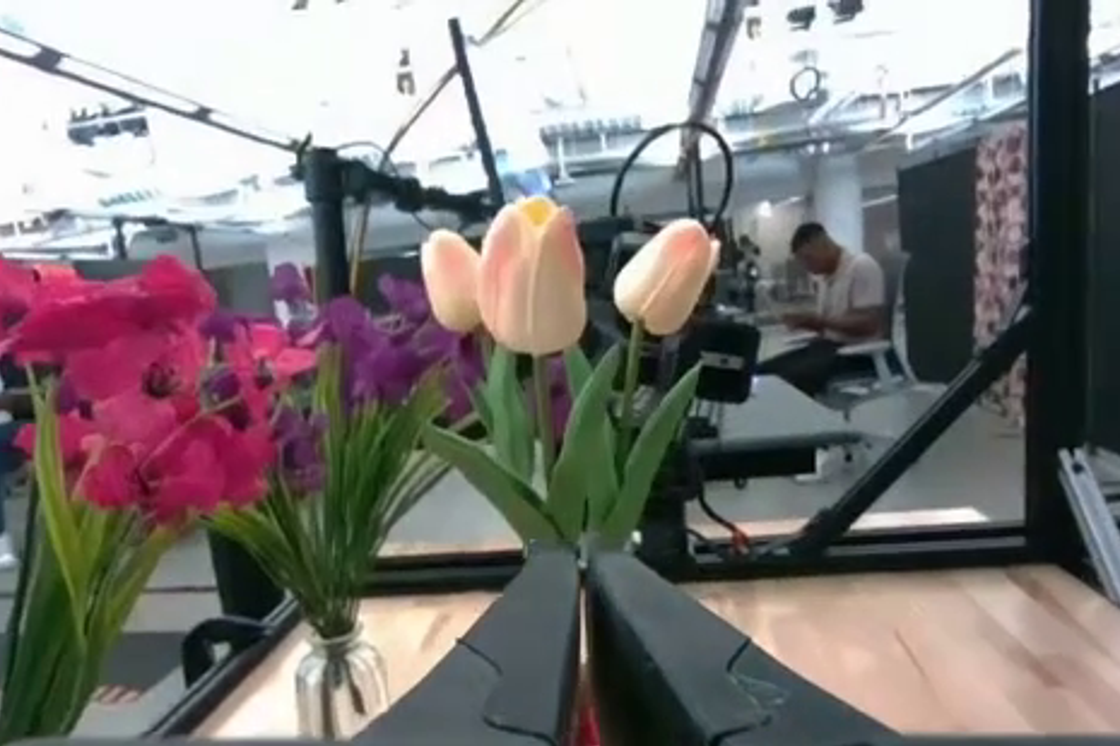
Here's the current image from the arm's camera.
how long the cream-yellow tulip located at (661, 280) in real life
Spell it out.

Four centimetres.

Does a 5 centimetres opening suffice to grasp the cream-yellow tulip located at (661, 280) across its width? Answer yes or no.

Yes.

